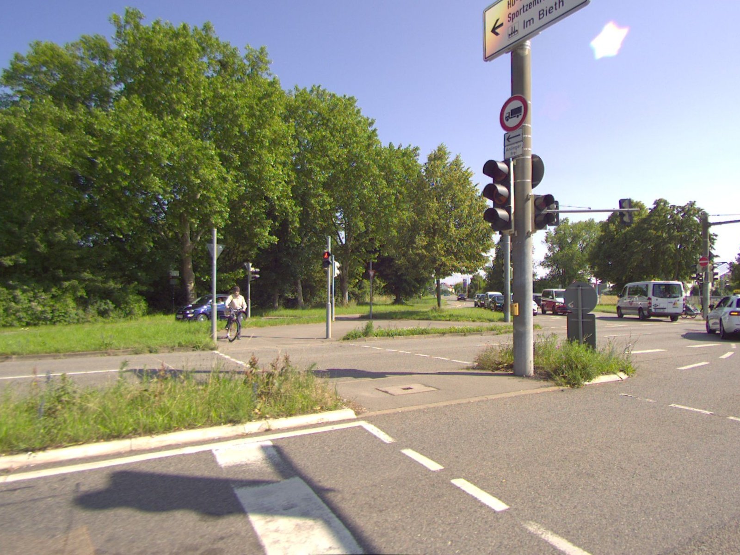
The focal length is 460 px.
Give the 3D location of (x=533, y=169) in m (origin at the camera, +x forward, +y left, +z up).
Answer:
(7.78, -2.80, 1.76)

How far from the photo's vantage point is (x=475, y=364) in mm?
8515

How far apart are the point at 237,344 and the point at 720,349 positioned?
12.6 m

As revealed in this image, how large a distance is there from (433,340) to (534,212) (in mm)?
7222

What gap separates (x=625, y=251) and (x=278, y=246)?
46.9 meters

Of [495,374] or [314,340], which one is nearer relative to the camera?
[495,374]

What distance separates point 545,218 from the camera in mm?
7380

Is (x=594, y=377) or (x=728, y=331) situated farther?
(x=728, y=331)

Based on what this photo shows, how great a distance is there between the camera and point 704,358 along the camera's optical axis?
9.60 metres

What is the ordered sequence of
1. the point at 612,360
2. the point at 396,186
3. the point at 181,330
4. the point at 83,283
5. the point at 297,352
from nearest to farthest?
the point at 612,360
the point at 297,352
the point at 181,330
the point at 83,283
the point at 396,186

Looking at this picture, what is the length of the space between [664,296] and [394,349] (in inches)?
869

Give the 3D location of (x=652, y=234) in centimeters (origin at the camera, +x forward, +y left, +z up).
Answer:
(5860, -3631, 526)

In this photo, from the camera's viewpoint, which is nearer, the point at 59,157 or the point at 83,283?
the point at 59,157

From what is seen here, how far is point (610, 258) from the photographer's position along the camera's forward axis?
6513 centimetres

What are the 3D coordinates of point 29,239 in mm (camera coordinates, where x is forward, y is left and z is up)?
(20220, 15108, 1632)

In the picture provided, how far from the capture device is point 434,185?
26602mm

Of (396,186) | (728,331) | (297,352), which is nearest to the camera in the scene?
(297,352)

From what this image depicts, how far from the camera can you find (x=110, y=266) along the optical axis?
81.8ft

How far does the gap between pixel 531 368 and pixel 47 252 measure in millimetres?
22434

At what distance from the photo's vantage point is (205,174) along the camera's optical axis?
21568mm

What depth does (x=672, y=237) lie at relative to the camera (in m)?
56.5

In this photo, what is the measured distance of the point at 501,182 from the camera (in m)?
7.49

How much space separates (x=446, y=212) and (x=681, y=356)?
60.2ft
